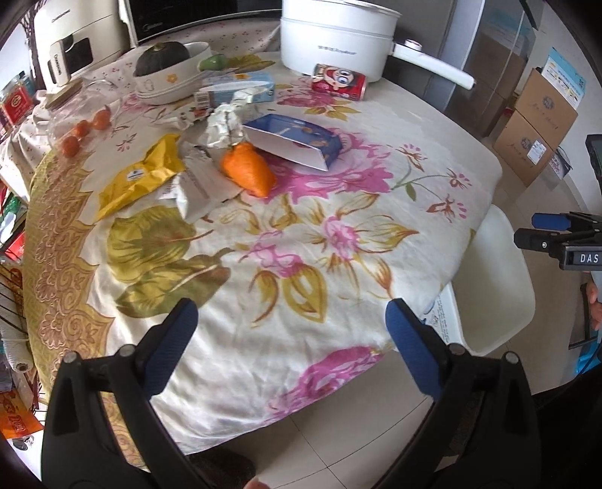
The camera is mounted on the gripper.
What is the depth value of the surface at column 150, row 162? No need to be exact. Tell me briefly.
The distance from the camera to the surface at column 150, row 162 is 0.22 metres.
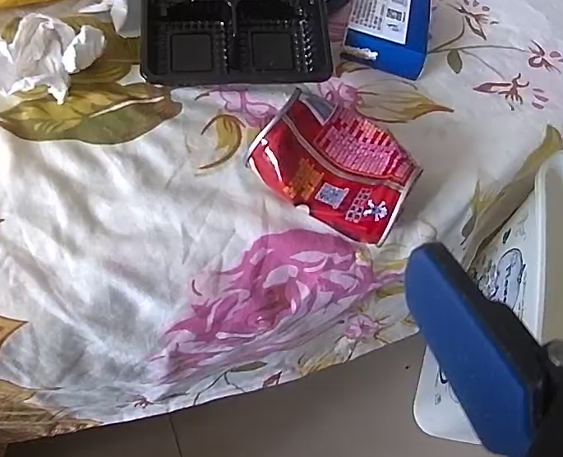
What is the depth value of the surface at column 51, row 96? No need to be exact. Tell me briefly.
The distance from the camera to the surface at column 51, row 96 is 0.28 metres.
